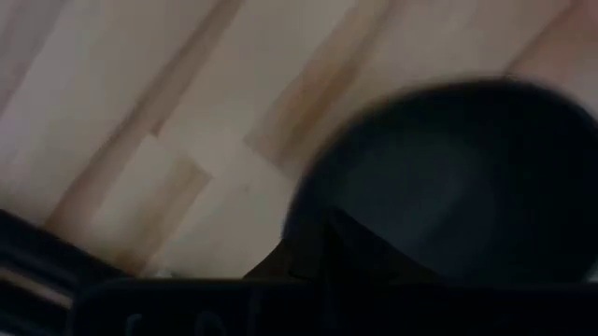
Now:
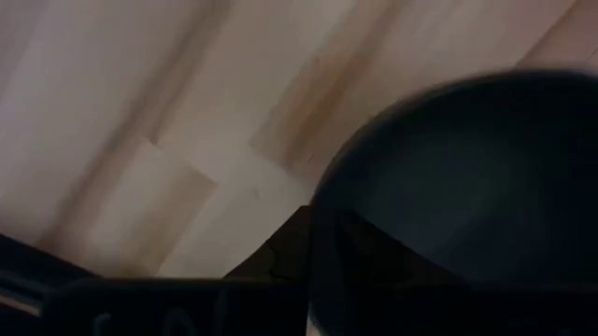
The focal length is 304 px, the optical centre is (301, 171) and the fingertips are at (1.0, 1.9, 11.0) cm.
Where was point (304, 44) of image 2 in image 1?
[304, 45]
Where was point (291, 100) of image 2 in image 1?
[285, 103]
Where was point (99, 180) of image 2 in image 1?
[103, 169]
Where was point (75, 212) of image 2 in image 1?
[78, 197]
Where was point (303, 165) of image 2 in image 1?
[293, 164]
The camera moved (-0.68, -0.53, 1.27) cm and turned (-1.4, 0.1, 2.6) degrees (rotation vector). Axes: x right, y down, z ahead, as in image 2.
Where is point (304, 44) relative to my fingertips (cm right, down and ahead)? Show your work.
Same point in image 1: (304, 45)
Lens distortion: small
With the camera's turn undone = (304, 45) rotated by (1.4, -0.1, -2.6) degrees = (298, 36)
Parallax in y = 36 - 44 = -8 px, too small to triangulate
Depth by eye ≈ 15.2 cm
Right of the camera = (x - centre x) * depth / focal length = (304 - 301) * 15.2 / 304 = 0.1 cm
Down from the camera = (y - centre y) * depth / focal length = (44 - 171) * 15.2 / 304 = -6.3 cm
From the fingertips = (right, down, depth) - fingertips = (0.1, -6.3, 15.2) - (1.0, 1.9, 11.0) = (-0.9, -8.2, 4.2) cm
Between the fingers? no
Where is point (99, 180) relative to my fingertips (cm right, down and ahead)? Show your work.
Same point in image 1: (103, 169)
Lens distortion: small
With the camera's turn undone = (103, 169) rotated by (1.4, -0.1, -2.6) degrees = (102, 171)
Parallax in y = 171 - 180 = -9 px, too small to triangulate
Depth by eye ≈ 17.0 cm
Right of the camera = (x - centre x) * depth / focal length = (99 - 301) * 17.0 / 304 = -11.3 cm
Down from the camera = (y - centre y) * depth / focal length = (180 - 171) * 17.0 / 304 = 0.5 cm
From the fingertips = (right, down, depth) - fingertips = (-11.3, 0.5, 17.0) - (1.0, 1.9, 11.0) = (-12.3, -1.4, 6.0) cm
Between the fingers? no
